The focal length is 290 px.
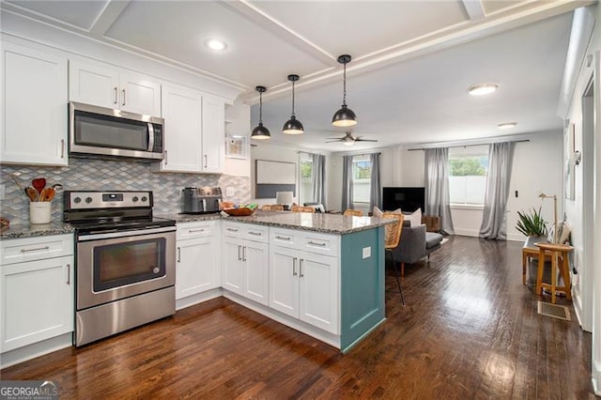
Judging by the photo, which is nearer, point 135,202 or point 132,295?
point 132,295

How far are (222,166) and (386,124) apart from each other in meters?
3.54

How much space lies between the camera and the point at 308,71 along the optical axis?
3.17m

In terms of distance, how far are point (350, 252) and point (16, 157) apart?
8.94 ft

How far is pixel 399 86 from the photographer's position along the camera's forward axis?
358 centimetres

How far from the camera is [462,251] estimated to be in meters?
5.72

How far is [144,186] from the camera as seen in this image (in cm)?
317

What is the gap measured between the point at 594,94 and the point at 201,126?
3.43m

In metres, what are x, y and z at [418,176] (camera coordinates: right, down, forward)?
(3.39, -0.66, 8.30)

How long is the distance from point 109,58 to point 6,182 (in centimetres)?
138

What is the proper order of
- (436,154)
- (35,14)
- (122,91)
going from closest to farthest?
(35,14), (122,91), (436,154)

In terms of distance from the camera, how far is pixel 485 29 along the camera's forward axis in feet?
7.41

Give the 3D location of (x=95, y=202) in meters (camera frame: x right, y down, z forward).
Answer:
(-1.92, 0.02, 2.70)

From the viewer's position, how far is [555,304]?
306 centimetres

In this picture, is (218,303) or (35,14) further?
(218,303)

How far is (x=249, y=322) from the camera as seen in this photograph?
2.67 m

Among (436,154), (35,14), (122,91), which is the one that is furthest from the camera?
(436,154)

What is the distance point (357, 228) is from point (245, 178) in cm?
237

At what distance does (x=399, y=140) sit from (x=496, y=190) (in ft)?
8.47

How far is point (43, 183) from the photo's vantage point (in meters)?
2.46

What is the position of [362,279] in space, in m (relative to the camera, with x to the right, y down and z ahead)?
(0.52, 0.66, 2.41)

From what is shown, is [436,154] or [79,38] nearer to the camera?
[79,38]

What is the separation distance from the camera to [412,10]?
6.87 feet
